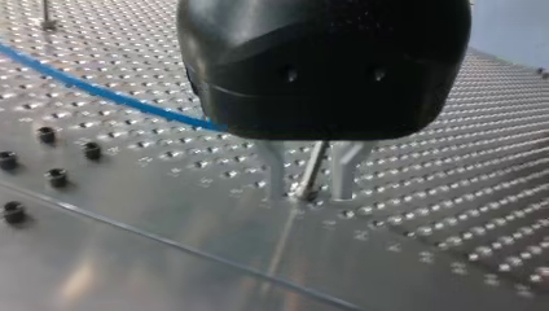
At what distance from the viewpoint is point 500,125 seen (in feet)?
1.49

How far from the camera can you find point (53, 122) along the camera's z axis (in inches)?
9.97

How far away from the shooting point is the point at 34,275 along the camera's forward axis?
0.536 feet

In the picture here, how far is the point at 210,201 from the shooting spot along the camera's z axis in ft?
0.75

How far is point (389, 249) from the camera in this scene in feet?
0.77

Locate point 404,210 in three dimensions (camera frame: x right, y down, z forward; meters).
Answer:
(0.086, 0.029, 0.270)

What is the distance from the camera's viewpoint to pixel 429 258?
237 millimetres

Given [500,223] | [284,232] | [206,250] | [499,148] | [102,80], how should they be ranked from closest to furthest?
[206,250], [284,232], [500,223], [102,80], [499,148]

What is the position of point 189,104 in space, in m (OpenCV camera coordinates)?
(-0.072, -0.051, 0.318)

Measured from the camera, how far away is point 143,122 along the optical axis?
0.28 meters

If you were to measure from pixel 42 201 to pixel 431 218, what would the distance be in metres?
0.24

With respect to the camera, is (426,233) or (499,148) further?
(499,148)

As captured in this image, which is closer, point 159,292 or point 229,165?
point 159,292

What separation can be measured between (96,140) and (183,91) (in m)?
0.10

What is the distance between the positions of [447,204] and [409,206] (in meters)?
0.04

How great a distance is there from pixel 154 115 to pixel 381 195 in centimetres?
17.4

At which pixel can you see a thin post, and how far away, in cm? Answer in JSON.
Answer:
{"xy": [316, 161], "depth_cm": 24.3}

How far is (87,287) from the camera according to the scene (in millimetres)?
166
